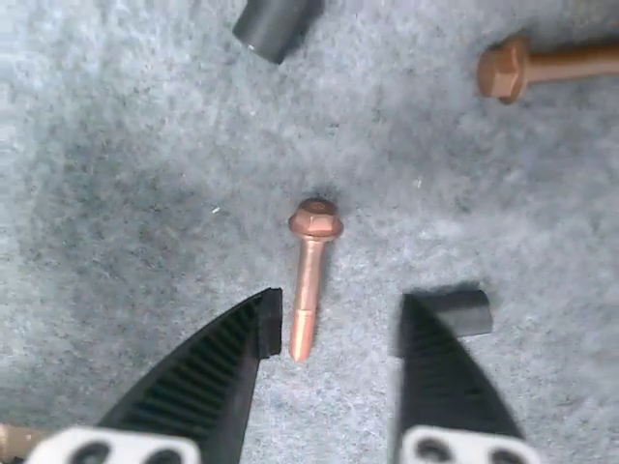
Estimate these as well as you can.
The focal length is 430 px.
Prompt: how about the copper bolt at x=309, y=275, is it farther than 10 cm from the camera
Response: Yes.

Prompt: how about pixel x=441, y=360, is it farther than 18 cm from the camera
Response: No.

Prompt: how about pixel x=250, y=278, is it farther than 10 cm from the camera
Response: Yes.

Prompt: how about pixel x=295, y=146, is it farther than 8.2 cm from the camera
Response: Yes.

Prompt: how about pixel x=377, y=80, is it farther than 6 cm from the camera
Response: Yes.

